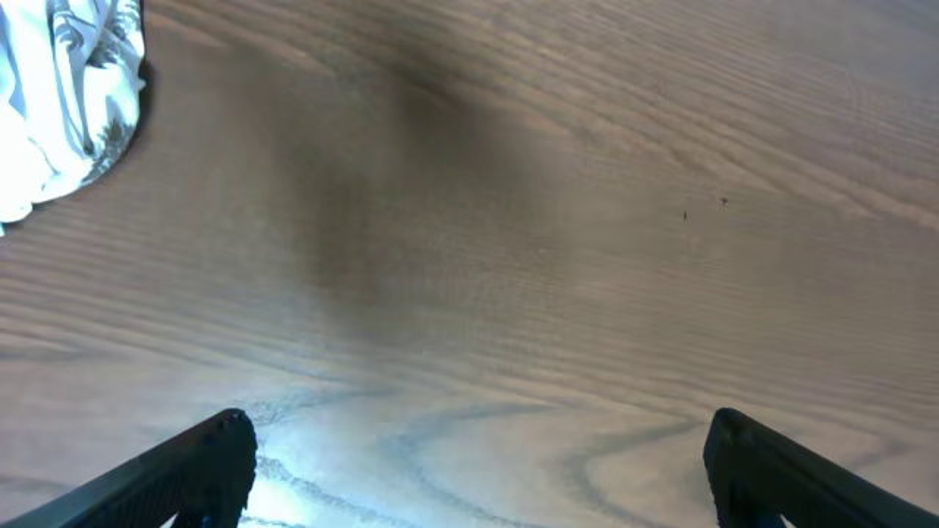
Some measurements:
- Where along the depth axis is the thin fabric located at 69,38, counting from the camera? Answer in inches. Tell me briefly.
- Estimated at 8.4 in.
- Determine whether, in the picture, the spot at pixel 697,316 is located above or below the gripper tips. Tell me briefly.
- In the picture, the spot at pixel 697,316 is above the gripper tips.
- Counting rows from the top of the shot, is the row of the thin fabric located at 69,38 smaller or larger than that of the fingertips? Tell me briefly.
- The row number is smaller for the thin fabric located at 69,38.
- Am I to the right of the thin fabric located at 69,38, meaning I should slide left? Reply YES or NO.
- YES.
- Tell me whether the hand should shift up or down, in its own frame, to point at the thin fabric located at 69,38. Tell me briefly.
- It's up in the gripper's frame.
